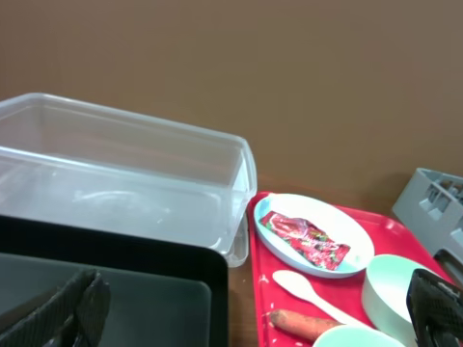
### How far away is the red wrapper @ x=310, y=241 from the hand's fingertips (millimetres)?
roughly 355 millimetres

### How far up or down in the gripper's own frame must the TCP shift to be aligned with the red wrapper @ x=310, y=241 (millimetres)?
It's 204 millimetres down.

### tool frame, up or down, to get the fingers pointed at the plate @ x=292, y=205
Go down.

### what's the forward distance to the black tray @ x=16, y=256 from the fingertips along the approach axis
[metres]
Roughly 0.169 metres ahead of the tips.

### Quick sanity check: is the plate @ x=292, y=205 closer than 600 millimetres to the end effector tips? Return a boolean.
True

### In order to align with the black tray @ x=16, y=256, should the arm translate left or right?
My answer: left.

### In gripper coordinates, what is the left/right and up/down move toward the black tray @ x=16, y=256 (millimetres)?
It's 239 millimetres left and 137 millimetres down.

